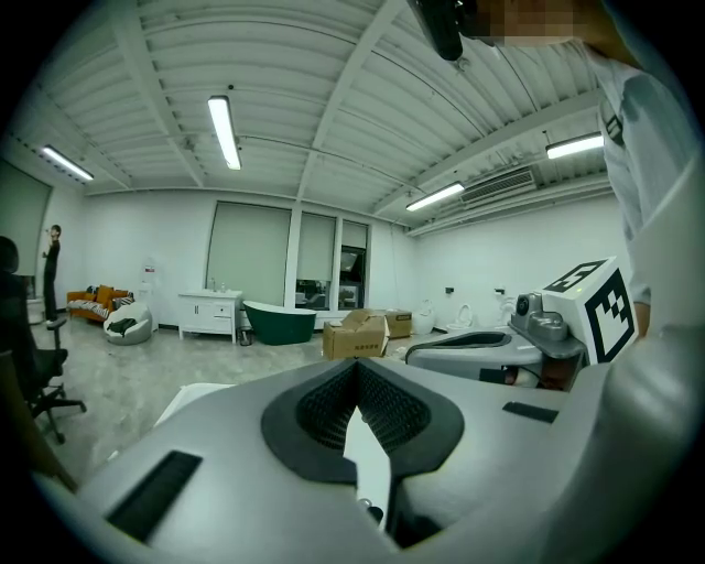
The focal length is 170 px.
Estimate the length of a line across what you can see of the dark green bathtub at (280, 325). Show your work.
Real size ≈ 109.4 cm
Endpoints: (249, 321), (313, 330)
Size in the image = √((313 - 249)² + (330 - 321)²) = 65 px
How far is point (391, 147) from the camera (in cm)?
191.9
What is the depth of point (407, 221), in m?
4.26
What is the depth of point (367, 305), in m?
4.00
